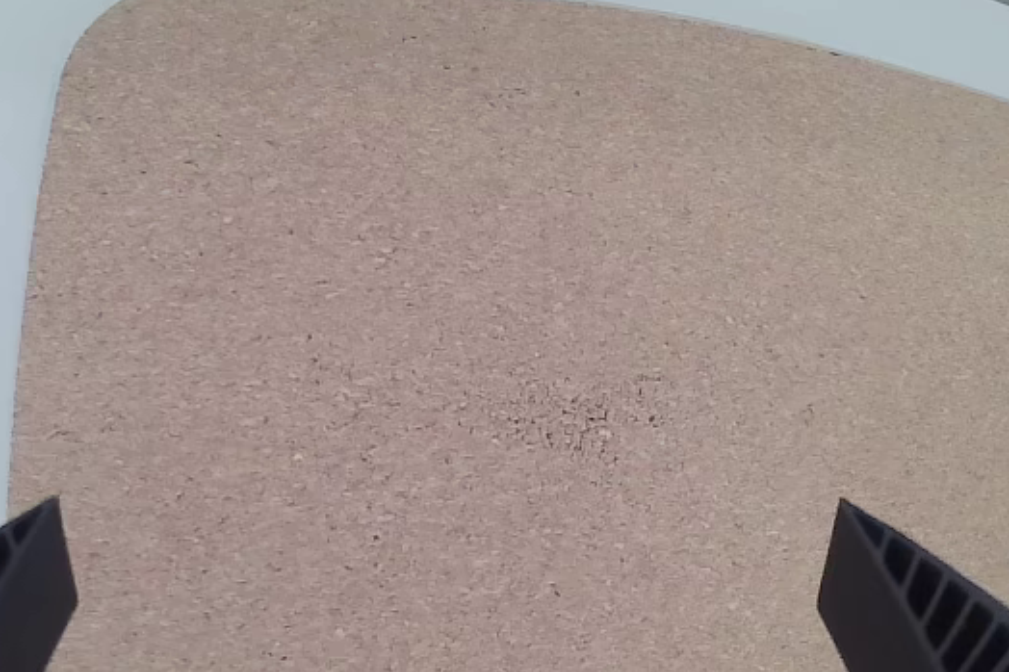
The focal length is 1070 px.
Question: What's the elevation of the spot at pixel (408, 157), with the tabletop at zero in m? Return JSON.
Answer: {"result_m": 0.000}

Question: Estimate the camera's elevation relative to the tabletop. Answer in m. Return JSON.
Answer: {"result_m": 0.230}

